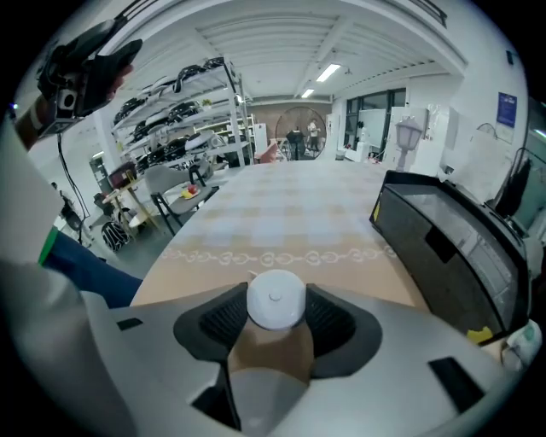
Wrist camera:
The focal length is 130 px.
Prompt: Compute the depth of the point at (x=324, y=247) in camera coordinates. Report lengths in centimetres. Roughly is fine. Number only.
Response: 16

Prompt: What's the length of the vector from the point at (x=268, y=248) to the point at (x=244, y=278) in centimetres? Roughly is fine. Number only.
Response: 5

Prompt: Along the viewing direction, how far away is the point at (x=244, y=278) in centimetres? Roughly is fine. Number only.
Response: 13

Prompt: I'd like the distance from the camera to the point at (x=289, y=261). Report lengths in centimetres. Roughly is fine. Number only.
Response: 15

